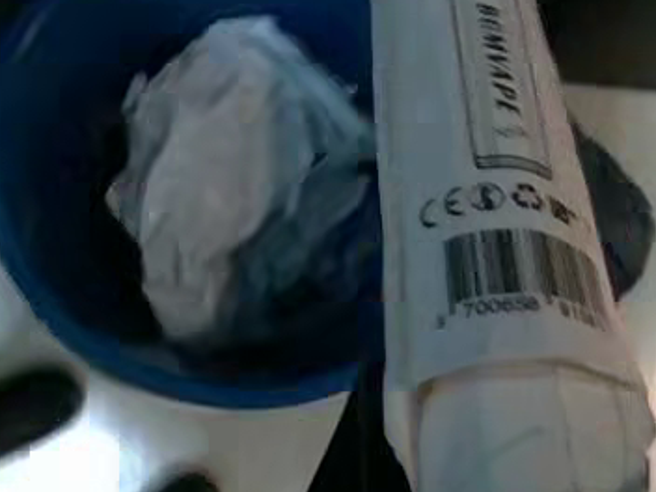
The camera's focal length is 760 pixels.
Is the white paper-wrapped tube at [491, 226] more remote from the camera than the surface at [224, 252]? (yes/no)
no
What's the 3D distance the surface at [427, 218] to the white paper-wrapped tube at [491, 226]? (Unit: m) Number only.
0.008
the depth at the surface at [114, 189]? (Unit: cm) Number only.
55.8
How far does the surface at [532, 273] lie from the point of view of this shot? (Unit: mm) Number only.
83
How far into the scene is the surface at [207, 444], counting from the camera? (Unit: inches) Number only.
27.6
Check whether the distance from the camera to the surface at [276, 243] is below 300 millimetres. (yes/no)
no
